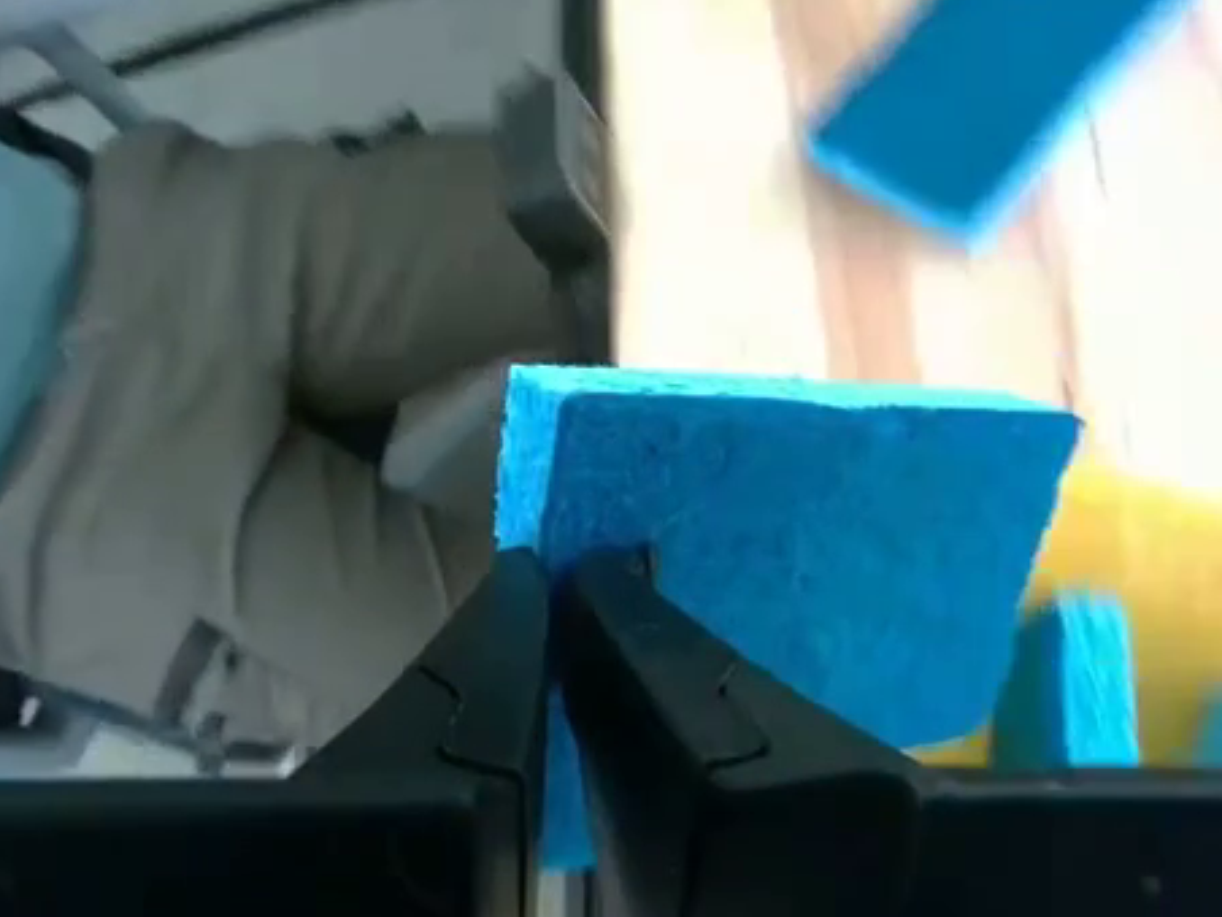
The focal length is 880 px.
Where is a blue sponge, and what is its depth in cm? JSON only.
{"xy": [834, 504], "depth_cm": 11.3}
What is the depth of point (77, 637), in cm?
60.0
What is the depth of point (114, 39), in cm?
188.6
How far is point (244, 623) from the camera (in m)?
0.546
